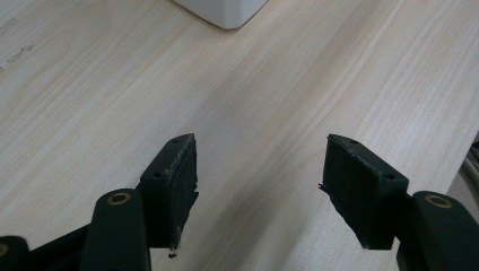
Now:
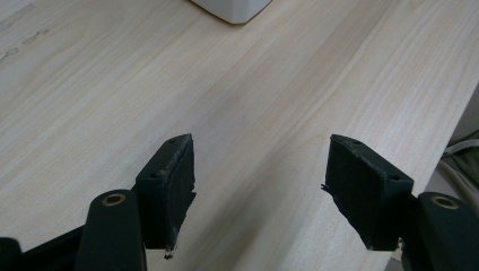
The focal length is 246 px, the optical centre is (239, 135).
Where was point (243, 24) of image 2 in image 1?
[237, 28]
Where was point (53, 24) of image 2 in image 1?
[38, 39]
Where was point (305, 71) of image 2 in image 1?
[306, 79]
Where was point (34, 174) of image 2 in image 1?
[24, 202]
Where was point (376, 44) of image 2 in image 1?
[386, 44]
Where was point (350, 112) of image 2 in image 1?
[357, 123]
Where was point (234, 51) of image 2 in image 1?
[228, 59]
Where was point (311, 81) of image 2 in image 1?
[313, 90]
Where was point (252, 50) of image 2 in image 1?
[248, 57]
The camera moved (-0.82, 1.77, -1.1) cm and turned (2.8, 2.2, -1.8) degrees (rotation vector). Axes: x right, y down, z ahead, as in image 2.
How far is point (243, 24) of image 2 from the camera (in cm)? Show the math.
Same point in image 1: (237, 28)
Lens distortion: small
Corrected for the turn = (237, 28) rotated by (-2.8, -2.2, 1.8) degrees = (231, 42)
Disparity in y = 42 - 24 = 18 px
Pixels from centre = 42 - 135 = -93 px
Depth = (focal length × move down - pixels from centre × move ahead) / disparity = (246 × 1.77 - (-93) × (-1.1)) / 18 = (435.42 - 102.3) / 18 = 333.12 / 18 = 18.5 cm
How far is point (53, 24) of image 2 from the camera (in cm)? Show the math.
Same point in image 1: (38, 39)
Lens distortion: small
Corrected for the turn = (38, 39) rotated by (-2.8, -2.2, 1.8) degrees = (29, 43)
Disparity in x = 29 - 53 = -24 px
Pixels from centre = 29 - 239 = -210 px
Depth = (focal length × move right - pixels from centre × move ahead) / disparity = (246 × (-0.82) - (-210) × (-1.1)) / (-24) = (-201.72 - 231) / (-24) = -432.72 / (-24) = 18.0 cm
